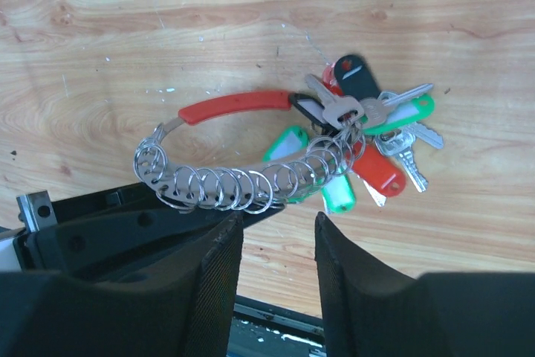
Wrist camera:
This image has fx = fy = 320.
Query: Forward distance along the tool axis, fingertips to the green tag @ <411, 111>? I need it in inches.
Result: About 3.2 inches.
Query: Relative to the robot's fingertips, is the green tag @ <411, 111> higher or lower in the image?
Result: Higher.
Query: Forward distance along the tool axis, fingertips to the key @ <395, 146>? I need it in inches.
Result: About 3.0 inches.
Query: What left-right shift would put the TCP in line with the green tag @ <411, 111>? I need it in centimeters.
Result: Right: 8.1 centimeters.
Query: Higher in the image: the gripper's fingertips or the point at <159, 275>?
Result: The gripper's fingertips.
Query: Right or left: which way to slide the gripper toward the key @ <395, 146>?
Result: Right.
